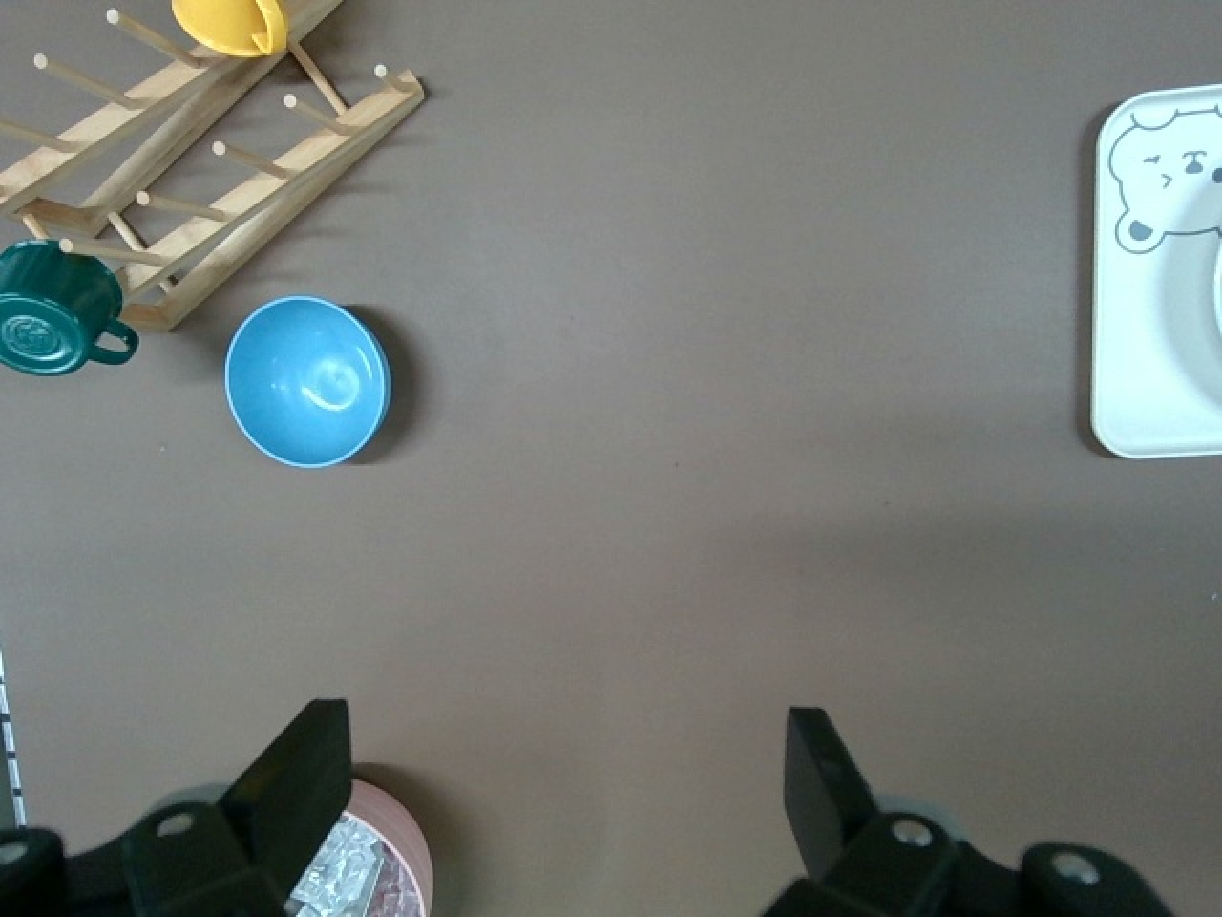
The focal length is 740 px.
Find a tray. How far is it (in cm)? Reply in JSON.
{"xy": [1156, 386], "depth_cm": 56.4}
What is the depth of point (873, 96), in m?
0.558
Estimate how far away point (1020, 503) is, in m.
0.589
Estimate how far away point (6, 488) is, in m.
0.683
